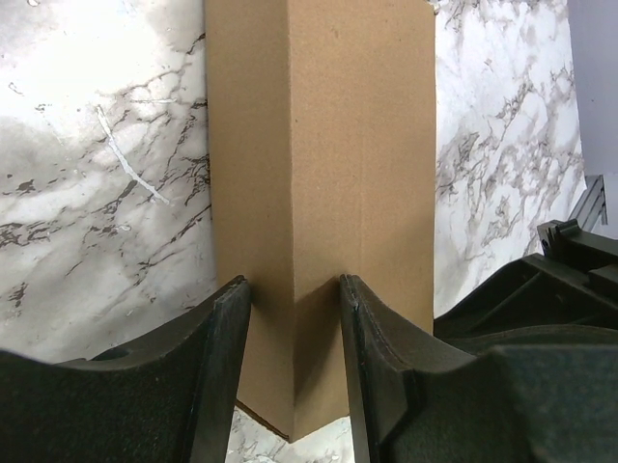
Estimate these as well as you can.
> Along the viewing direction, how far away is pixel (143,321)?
15.2 centimetres
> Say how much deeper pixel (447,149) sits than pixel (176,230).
14.0 centimetres
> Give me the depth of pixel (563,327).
15.3 centimetres
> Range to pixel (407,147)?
16.7 centimetres
